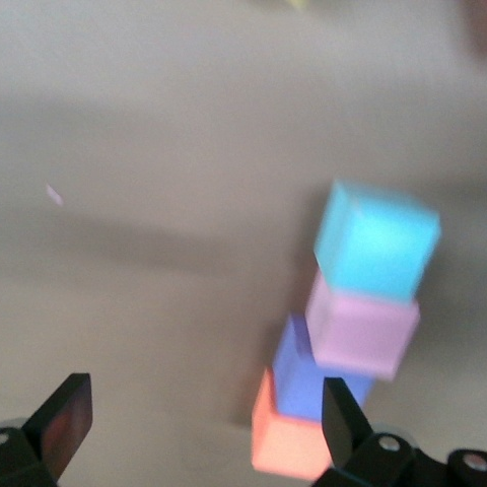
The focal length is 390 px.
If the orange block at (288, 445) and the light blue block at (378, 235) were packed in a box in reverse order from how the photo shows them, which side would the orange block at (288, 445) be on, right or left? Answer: Right.
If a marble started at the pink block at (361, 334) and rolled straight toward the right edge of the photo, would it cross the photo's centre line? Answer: No.
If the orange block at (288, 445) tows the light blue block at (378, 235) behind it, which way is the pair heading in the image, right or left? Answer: Left.
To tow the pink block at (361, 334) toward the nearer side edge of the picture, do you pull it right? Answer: Yes.
